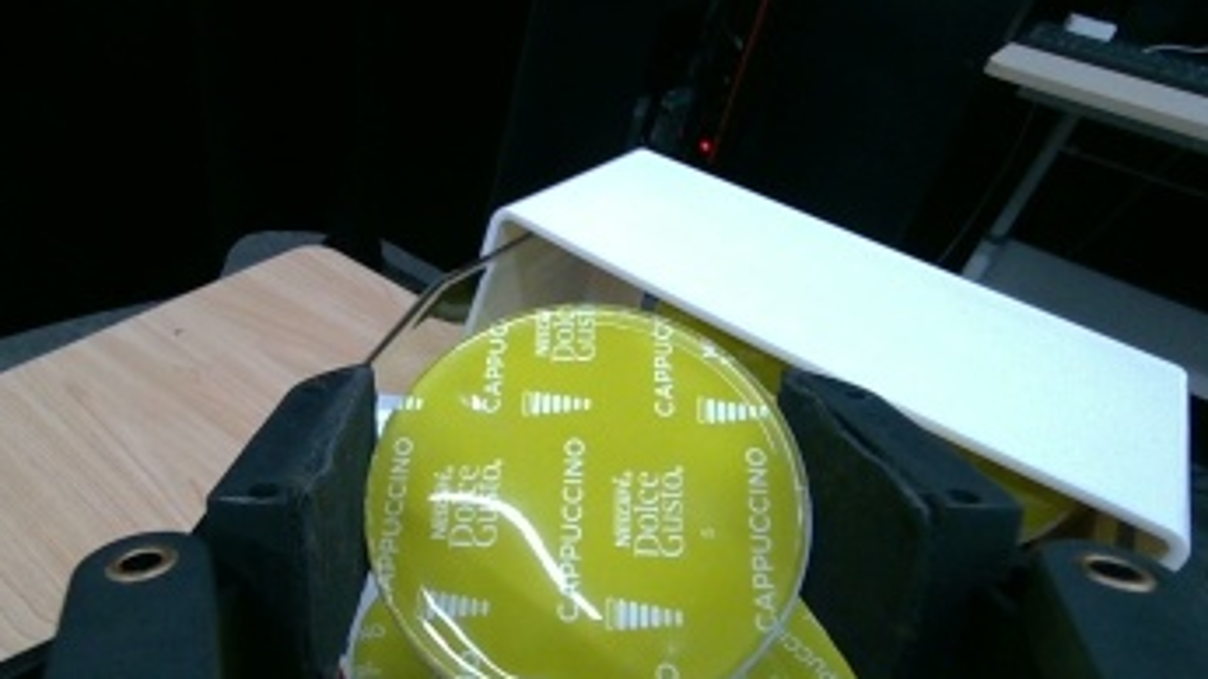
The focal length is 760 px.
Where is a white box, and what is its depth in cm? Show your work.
Location: (894, 341)
Endpoints: (492, 217), (1185, 452)
Apparent size = √((1185 − 492)² + (452 − 217)²) = 732 px
True size ≈ 13.8 cm
Distance = focal length × true size ÷ apparent size = 760 × 13.8 ÷ 732 = 14.3 cm
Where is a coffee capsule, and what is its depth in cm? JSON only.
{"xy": [582, 512], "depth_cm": 8.7}
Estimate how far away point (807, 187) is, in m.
1.582
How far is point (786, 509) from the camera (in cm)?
8.4
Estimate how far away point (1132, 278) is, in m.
1.573
